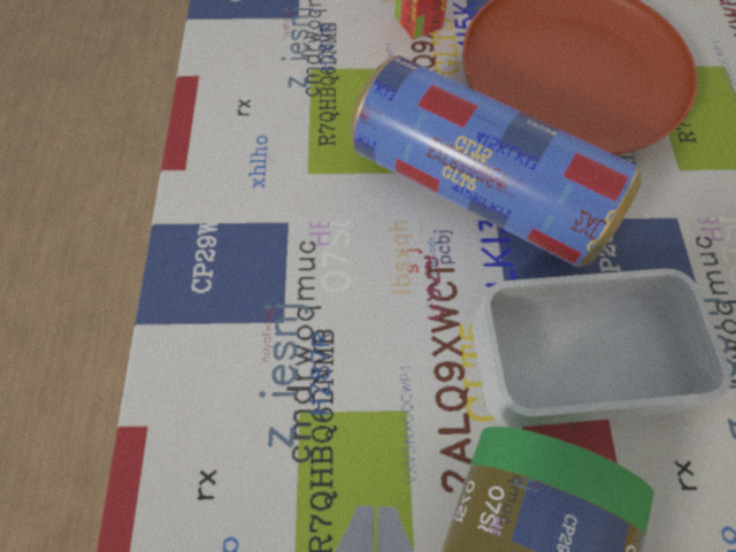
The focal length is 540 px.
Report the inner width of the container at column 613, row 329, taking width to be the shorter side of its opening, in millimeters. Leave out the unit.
54

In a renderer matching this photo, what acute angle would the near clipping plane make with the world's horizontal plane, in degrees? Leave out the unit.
25

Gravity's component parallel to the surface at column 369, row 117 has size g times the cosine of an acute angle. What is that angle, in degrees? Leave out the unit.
37

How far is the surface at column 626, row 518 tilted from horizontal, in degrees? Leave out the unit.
30

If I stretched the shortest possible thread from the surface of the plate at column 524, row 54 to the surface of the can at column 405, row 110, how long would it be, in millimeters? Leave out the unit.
9

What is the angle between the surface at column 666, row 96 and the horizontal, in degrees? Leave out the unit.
22

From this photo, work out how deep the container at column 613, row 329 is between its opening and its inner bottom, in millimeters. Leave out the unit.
23

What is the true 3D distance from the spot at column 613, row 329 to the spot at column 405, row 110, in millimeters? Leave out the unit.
143

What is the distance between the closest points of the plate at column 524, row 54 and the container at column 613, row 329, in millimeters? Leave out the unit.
73

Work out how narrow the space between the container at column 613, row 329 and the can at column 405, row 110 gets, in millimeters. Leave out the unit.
7

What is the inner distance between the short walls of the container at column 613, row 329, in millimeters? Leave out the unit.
92

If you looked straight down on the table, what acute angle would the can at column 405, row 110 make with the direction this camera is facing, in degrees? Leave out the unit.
59

